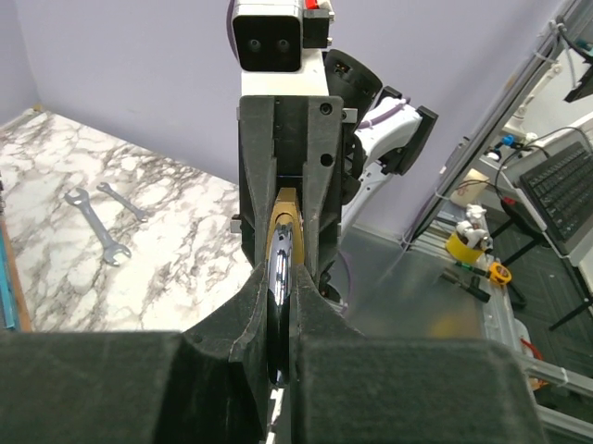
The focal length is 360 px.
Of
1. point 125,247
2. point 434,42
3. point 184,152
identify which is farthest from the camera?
point 184,152

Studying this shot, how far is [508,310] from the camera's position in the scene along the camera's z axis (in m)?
0.911

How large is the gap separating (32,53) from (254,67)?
91.8 cm

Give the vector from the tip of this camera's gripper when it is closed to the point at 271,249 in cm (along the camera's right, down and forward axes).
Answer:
(-0.5, -1.0, -0.5)

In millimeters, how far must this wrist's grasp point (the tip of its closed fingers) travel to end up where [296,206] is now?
44

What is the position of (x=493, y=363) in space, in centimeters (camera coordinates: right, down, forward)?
(1.8, 1.3, 3.3)

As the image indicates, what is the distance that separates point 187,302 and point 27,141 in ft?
1.864

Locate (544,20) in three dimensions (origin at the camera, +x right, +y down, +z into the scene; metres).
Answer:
(0.415, -0.348, 0.607)

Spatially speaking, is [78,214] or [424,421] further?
[78,214]

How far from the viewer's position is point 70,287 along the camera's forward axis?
25.16 inches

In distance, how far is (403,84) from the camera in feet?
2.376

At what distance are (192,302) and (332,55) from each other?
0.534m

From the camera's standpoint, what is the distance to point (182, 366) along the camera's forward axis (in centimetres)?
4.1

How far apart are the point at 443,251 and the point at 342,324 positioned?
0.996 m

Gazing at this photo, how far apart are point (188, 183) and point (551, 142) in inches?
31.65

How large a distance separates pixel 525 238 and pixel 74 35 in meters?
2.801

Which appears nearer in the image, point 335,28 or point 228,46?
point 335,28

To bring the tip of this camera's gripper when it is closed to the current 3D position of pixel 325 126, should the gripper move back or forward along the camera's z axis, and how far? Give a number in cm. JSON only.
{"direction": "forward", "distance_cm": 7.0}

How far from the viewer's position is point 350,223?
0.630 metres

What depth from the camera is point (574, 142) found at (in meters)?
0.759

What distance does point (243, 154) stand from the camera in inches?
8.62

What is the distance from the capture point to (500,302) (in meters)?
0.924

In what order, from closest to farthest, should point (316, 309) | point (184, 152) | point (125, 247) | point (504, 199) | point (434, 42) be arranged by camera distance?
point (316, 309) → point (434, 42) → point (125, 247) → point (184, 152) → point (504, 199)

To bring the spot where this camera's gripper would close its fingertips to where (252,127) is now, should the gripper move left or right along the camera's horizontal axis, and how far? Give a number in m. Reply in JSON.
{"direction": "left", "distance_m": 0.022}

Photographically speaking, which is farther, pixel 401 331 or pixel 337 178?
pixel 401 331

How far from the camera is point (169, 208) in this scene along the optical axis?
2.711ft

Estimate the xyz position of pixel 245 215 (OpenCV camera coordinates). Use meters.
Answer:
(-0.036, -0.008, 0.241)
